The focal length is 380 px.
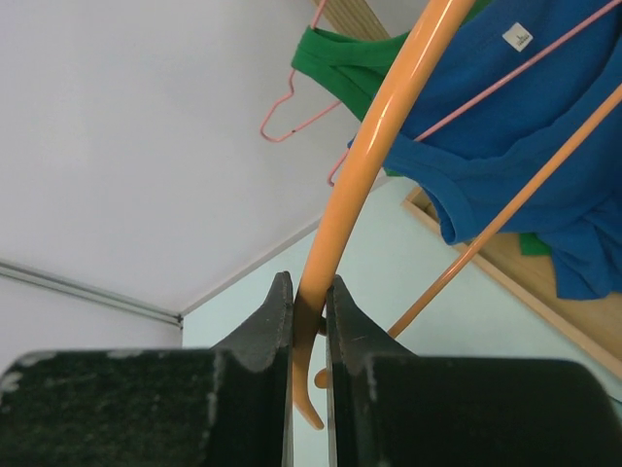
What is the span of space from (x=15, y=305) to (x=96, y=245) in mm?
209

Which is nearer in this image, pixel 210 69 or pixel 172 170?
pixel 210 69

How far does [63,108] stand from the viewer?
0.599m

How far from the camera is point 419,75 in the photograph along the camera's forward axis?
93 millimetres

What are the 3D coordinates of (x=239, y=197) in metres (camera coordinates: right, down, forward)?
(-0.163, -0.084, 0.817)

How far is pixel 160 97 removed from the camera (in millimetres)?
619

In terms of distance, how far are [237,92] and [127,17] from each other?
0.186m

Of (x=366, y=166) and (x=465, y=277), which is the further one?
(x=465, y=277)

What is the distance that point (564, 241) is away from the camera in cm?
48.6

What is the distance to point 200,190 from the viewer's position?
78.3 centimetres

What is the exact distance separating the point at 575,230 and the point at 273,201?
56.6cm

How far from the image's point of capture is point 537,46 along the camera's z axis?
258 mm

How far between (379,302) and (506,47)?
50.7 cm

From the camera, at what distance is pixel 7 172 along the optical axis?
669 millimetres

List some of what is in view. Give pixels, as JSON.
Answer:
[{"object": "thin pink wire hanger", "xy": [555, 46]}]

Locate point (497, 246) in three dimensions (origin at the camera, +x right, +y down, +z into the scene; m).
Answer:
(0.282, 0.016, 0.587)

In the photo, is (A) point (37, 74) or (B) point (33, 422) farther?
(A) point (37, 74)

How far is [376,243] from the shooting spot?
0.761 metres
